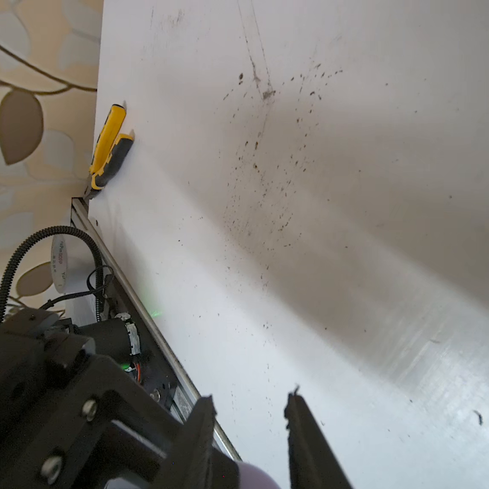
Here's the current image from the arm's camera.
tell me up or down in the wrist image to point at the lid at pixel (x=259, y=488) Answer: Down.
Relative to the gripper, how far over to the left or right is the lid at pixel (x=259, y=488)? Answer: Right 0.005m.
